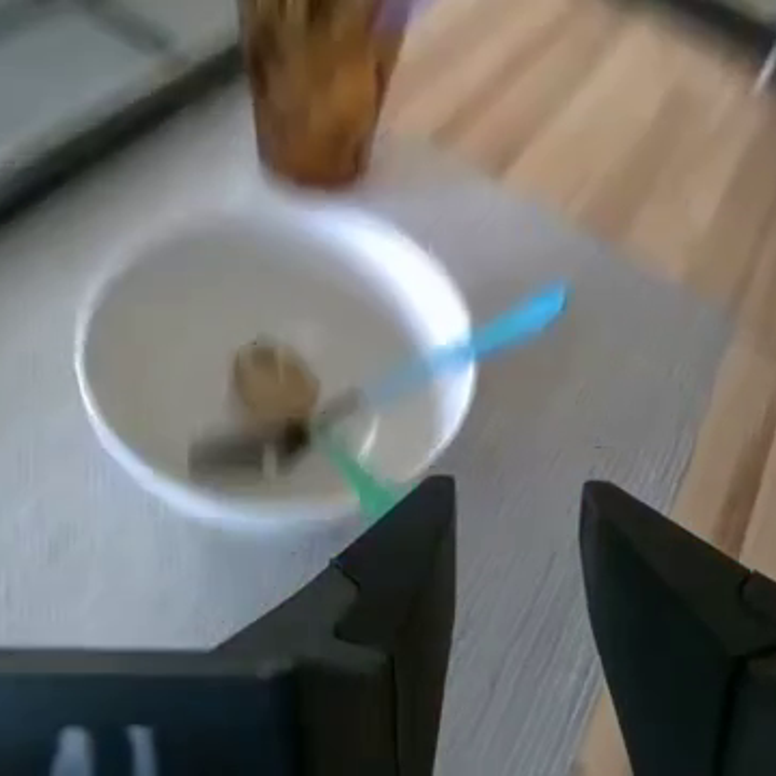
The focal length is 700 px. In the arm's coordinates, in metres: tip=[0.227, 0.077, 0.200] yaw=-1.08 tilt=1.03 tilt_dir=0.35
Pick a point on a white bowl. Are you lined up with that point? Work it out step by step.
White bowl: at (173, 335)
Where the gripper would land if it went straight down: (378, 766)
Offset right in the picture: about -0.107 m
Offset up in the picture: about 0.156 m
Picture right, in the arm's axes = (cos(yaw), sin(yaw)) = (cos(-1.08), sin(-1.08)) = (0.471, -0.882)
Picture up, in the arm's axes = (-sin(yaw), cos(yaw)) = (0.882, 0.471)
Move = offset right * picture right + offset up * picture up = -0.107 * (0.471, -0.882) + 0.156 * (0.882, 0.471) = (0.087, 0.168) m
New position = tip + move = (0.227, 0.077) + (0.087, 0.168) = (0.314, 0.245) m
Distance to move = sqrt(0.087^2 + 0.168^2) = 0.189 m
Lined up (within 0.02 m)? 0.189 >= 0.02, so no
